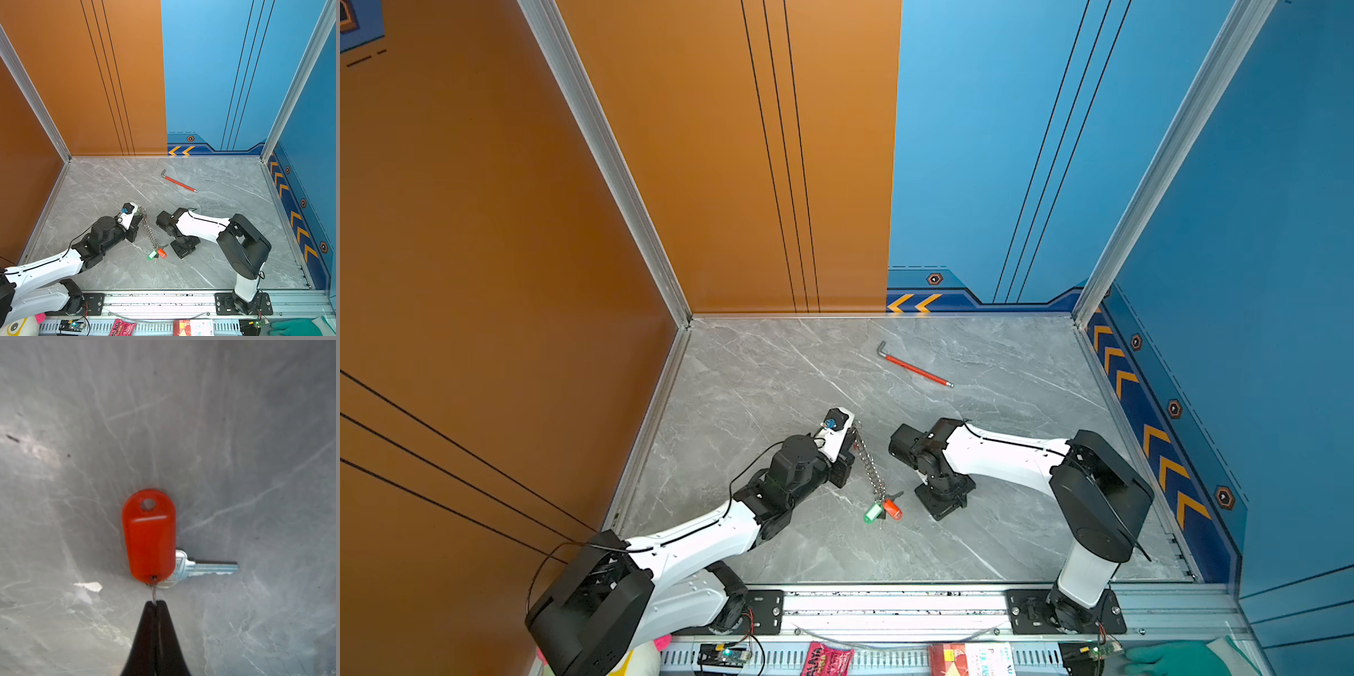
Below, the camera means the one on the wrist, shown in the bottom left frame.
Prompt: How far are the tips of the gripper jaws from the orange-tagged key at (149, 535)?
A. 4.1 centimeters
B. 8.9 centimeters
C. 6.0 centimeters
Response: A. 4.1 centimeters

